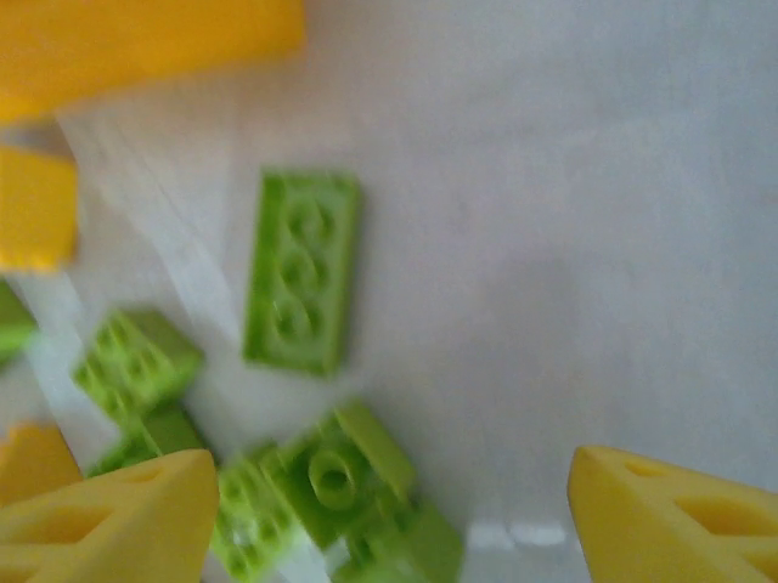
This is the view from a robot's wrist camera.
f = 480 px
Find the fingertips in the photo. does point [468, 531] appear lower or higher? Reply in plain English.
Point [468, 531] is lower in the photo.

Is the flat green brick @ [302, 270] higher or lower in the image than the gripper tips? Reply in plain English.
The flat green brick @ [302, 270] is higher in the image.

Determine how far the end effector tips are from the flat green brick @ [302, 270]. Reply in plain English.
From the end effector fingertips to the flat green brick @ [302, 270] it is 7.8 cm.

